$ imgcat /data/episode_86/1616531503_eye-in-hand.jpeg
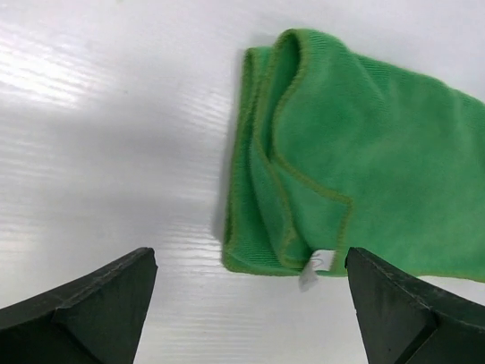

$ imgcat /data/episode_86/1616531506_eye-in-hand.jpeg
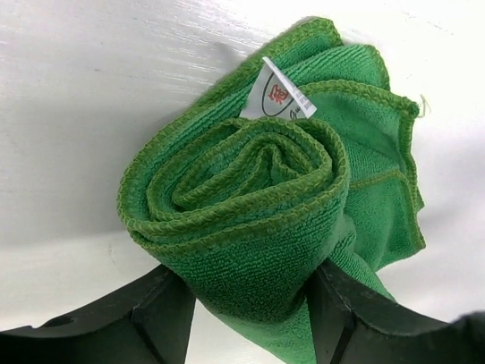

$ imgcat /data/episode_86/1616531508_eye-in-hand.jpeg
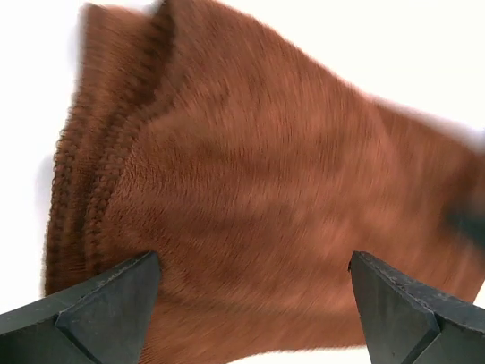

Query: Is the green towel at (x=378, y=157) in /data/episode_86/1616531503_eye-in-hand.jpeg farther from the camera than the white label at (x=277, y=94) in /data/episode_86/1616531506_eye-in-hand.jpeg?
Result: Yes
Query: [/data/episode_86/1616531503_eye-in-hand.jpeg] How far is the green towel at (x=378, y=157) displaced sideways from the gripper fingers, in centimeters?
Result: Right by 8.6 cm
